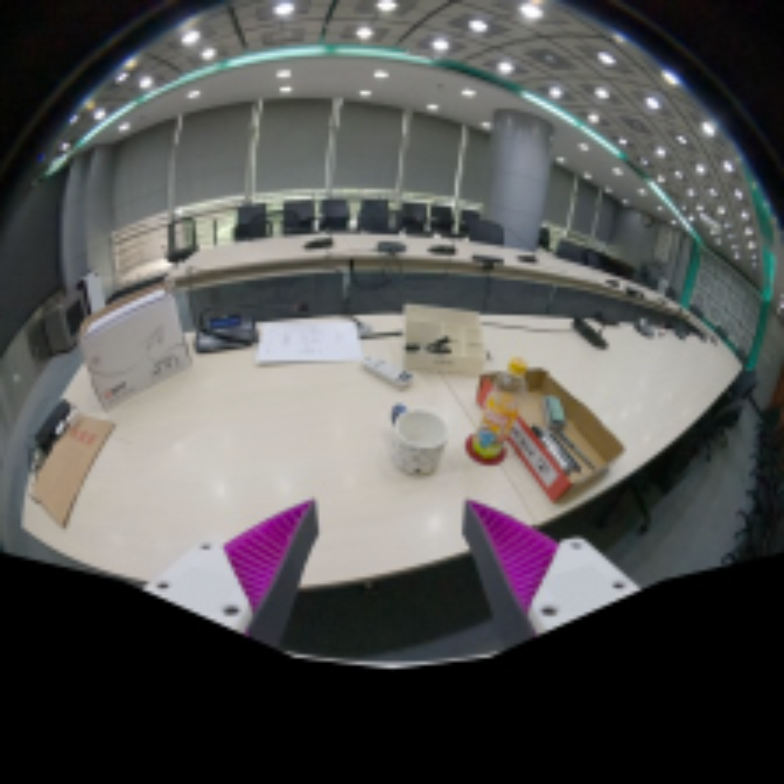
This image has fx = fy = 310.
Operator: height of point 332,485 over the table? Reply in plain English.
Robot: Its height is 0 mm.
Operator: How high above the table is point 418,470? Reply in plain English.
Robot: Its height is 16 mm.
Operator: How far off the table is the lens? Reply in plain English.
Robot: It's 443 mm up.
